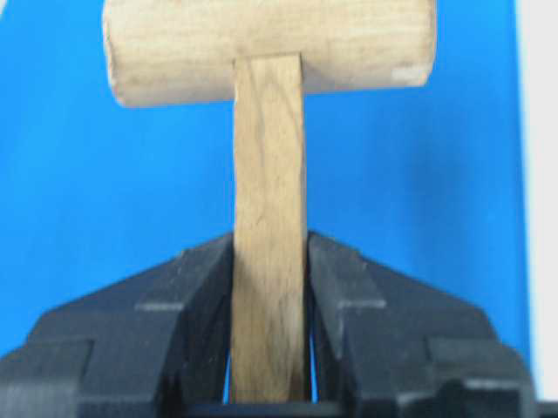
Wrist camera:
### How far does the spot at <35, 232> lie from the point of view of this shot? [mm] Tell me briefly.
Maybe 277 mm.

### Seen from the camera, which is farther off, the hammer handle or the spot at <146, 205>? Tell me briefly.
That would be the spot at <146, 205>.

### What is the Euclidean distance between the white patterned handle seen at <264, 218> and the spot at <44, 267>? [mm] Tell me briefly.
No white patterned handle in view, so I can't say.

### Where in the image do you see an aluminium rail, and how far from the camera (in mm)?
No aluminium rail in view, so I can't say.

